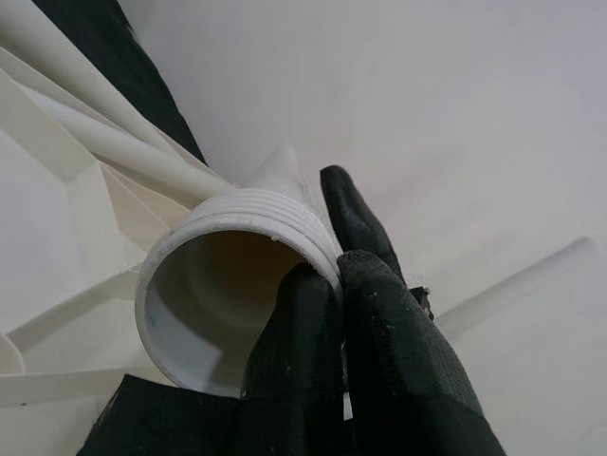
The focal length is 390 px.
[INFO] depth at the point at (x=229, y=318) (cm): 11.1
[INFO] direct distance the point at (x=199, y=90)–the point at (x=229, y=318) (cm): 80.5
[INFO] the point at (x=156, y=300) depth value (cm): 9.2
